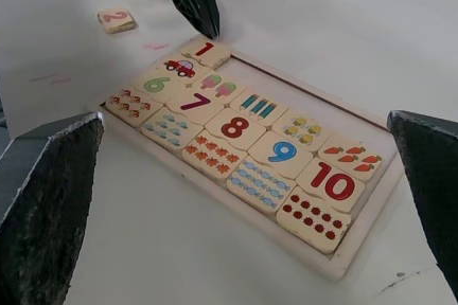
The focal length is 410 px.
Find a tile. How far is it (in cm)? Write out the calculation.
Location: (304, 215)
Edges: (283, 203), (342, 237)
Size in the image = sqrt((342 - 283)^2 + (237 - 203)^2) = 68 px
Actual size ≈ 3.6 cm
Depth = focal length * actual size / size in the image = 410 * 3.6 / 68 = 21.7 cm
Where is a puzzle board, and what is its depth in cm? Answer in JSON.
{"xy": [281, 138], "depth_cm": 27.3}
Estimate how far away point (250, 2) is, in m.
0.42
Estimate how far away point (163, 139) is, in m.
0.27
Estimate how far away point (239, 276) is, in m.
0.20
